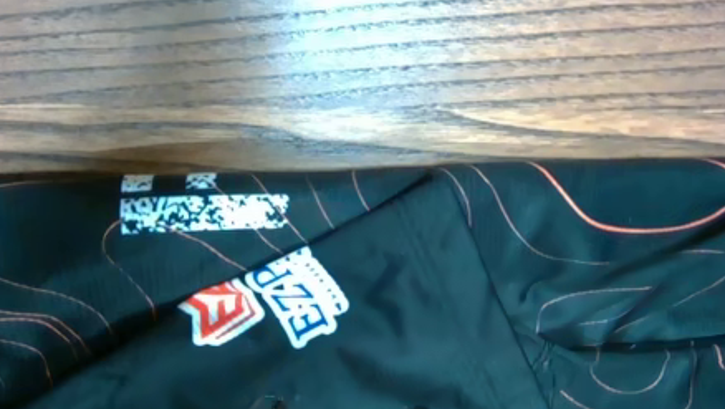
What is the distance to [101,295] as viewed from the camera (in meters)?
0.170

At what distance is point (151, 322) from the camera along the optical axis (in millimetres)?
179

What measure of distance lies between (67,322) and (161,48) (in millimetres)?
94

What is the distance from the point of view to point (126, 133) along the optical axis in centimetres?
17.3

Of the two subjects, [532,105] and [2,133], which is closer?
[2,133]

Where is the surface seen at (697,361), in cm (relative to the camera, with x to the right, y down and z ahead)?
(14.6, 6.9, 23.3)

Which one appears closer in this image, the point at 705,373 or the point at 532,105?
the point at 532,105

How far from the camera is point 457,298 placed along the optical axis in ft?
0.617

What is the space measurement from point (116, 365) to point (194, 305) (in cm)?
3.2

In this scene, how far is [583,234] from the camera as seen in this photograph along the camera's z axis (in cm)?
19.9

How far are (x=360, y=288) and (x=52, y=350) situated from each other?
0.105m

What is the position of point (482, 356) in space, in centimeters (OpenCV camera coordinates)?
(4.4, 5.6, 19.7)

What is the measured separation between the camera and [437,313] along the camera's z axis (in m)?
0.188

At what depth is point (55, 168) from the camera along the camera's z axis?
170 mm

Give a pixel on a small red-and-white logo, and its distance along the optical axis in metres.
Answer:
(220,313), 0.178 metres

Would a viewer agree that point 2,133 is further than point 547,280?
No

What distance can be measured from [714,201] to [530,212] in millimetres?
83

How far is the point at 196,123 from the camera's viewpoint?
0.177 m
